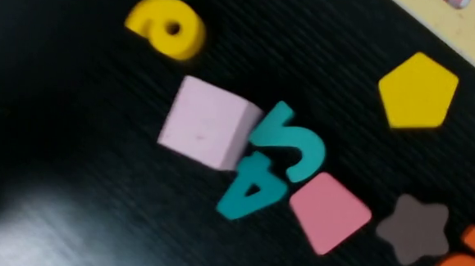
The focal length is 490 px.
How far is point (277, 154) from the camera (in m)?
0.255
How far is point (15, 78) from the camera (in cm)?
29.1
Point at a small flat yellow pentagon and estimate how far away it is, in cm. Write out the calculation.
Pixel: (417, 90)
Edge pixels: (417, 52), (420, 128)
Span in pixels = √((420 − 417)² + (128 − 52)²) = 76 px
Actual span ≈ 3.5 cm
Distance from the camera = focal length × actual span ÷ span in pixels = 490 × 3.5 ÷ 76 = 22.6 cm
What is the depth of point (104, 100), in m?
0.277
